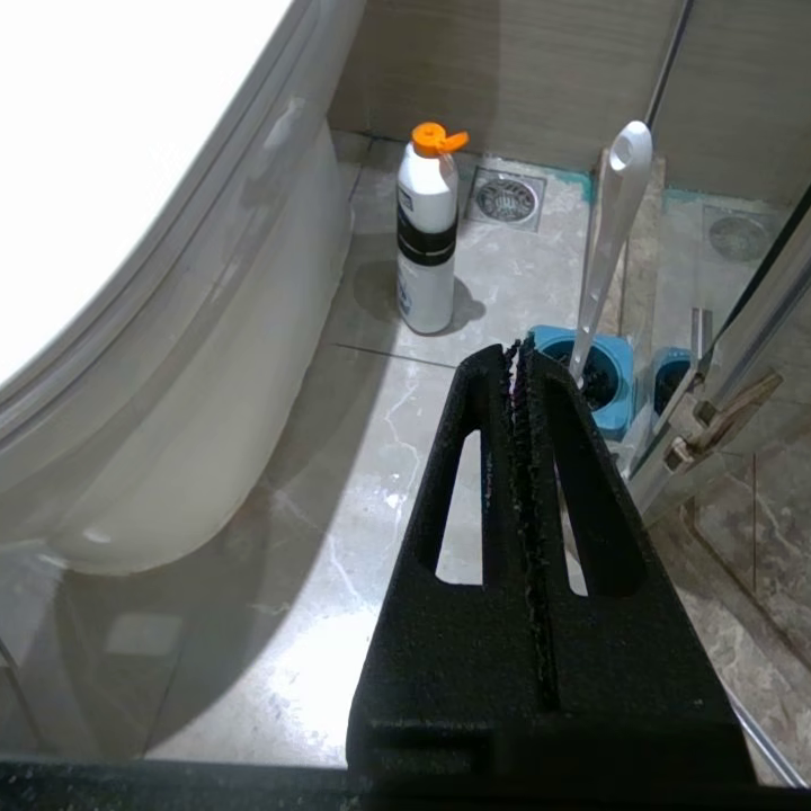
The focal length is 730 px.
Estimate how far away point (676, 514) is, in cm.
70.8
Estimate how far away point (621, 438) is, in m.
0.621
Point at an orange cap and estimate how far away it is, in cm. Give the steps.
Position in the image: (430, 142)
Endpoints: (412, 139), (468, 139)
Apparent size = 468 - 412 = 56 px
Real size ~ 5.2 cm
Depth = focal length * real size / apparent size = 730 * 5.2 / 56 = 67.8 cm
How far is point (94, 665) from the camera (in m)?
0.650
